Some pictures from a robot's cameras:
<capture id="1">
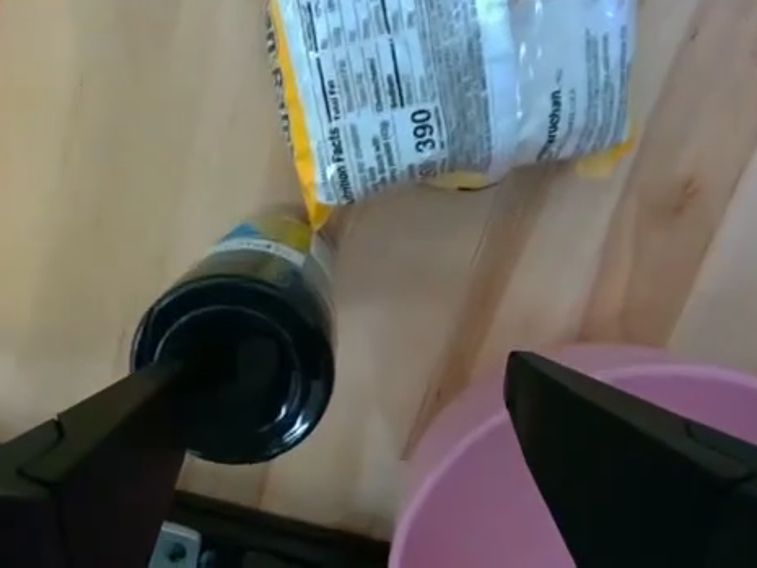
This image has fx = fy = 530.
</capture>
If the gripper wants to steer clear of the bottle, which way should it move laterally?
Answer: right
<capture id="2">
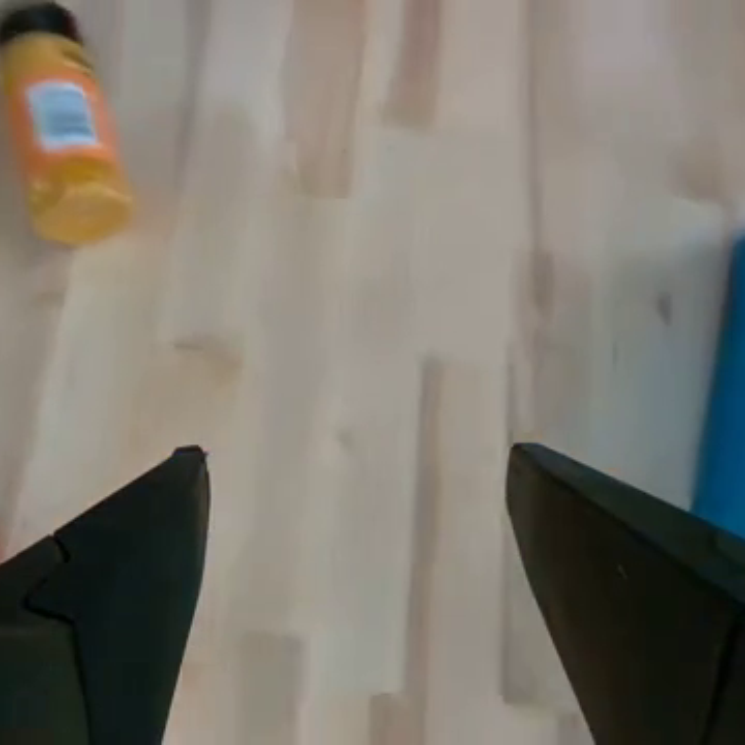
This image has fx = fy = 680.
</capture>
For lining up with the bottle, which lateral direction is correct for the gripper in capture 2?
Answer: left
